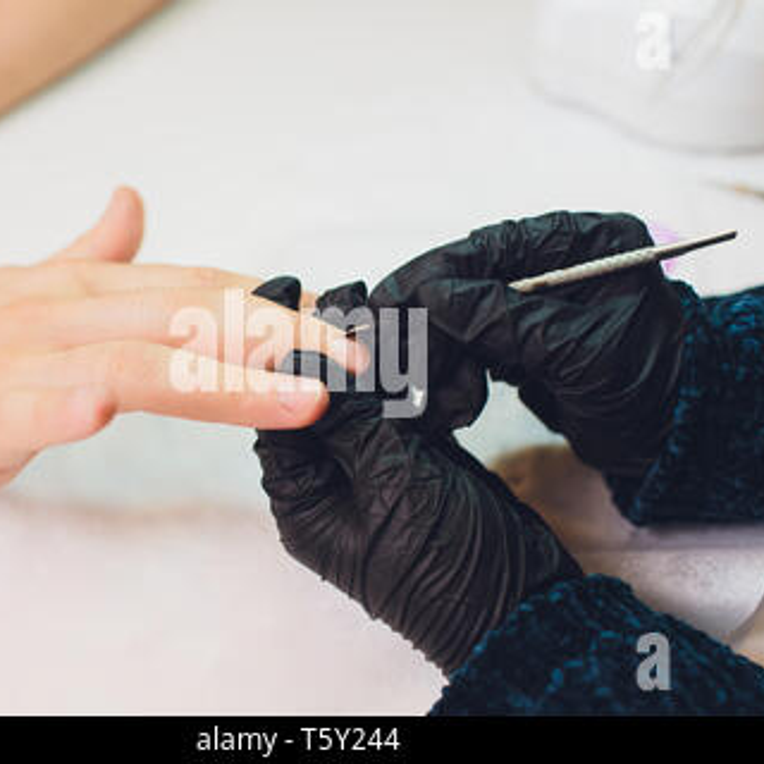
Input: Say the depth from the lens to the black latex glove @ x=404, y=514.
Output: Around 49.7 centimetres.
